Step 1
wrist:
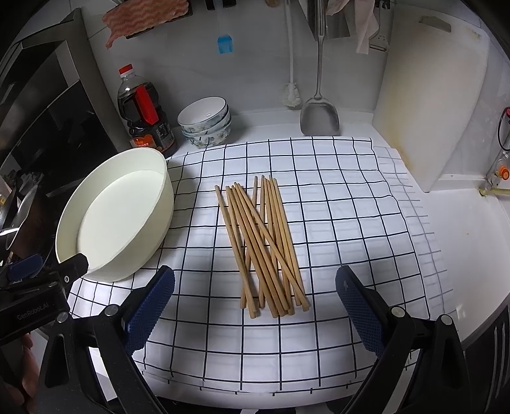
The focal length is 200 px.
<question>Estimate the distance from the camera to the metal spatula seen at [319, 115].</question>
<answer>Maybe 0.402 m.</answer>
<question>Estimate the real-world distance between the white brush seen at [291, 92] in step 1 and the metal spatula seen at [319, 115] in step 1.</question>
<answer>My estimate is 0.098 m.</answer>
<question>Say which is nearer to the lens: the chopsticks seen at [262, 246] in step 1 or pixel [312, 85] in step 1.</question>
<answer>The chopsticks seen at [262, 246] in step 1 is nearer.</answer>
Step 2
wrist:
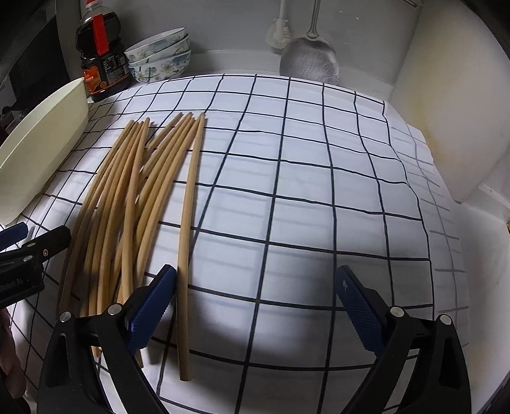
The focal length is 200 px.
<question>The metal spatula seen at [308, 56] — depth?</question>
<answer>I'd say 0.230 m.</answer>
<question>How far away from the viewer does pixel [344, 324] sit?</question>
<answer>It's 0.100 m away.</answer>
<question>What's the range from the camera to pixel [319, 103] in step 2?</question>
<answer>It's 0.231 m away.</answer>
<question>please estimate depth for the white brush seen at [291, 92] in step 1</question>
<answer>I'd estimate 0.432 m.</answer>
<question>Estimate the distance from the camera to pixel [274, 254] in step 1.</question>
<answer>0.285 m from the camera.</answer>
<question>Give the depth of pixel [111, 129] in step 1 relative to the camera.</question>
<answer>Somewhere near 0.413 m.</answer>
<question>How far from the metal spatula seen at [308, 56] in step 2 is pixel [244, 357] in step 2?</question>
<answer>I'd say 0.350 m.</answer>
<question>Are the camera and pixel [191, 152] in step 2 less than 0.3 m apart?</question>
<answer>Yes.</answer>
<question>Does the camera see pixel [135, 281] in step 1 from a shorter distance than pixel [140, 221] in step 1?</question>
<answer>Yes.</answer>
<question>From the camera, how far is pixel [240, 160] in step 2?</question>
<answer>Close to 0.174 m.</answer>
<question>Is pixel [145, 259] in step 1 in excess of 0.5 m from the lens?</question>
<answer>No.</answer>
